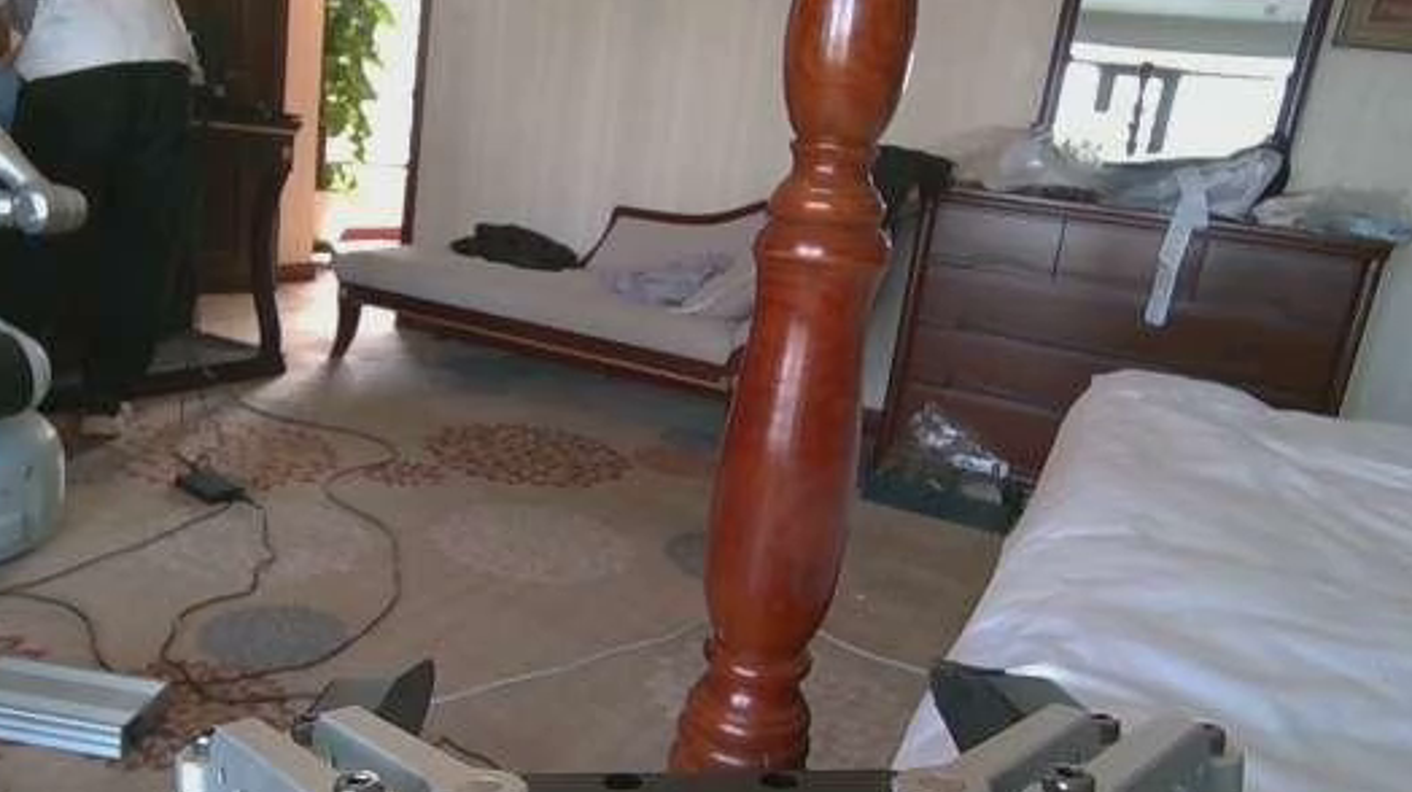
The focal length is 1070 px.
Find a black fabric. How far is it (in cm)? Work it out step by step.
Location: (513, 246)
Opposite edges: (470, 235), (578, 259)
Size in pixels = sqrt((578 - 470)^2 + (259 - 235)^2) = 111 px
Real size: about 42.4 cm
Depth = focal length * real size / size in pixels = 1070 * 42.4 / 111 = 408.7 cm
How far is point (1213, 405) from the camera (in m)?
1.453
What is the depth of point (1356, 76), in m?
2.979
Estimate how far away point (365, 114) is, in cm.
554.8
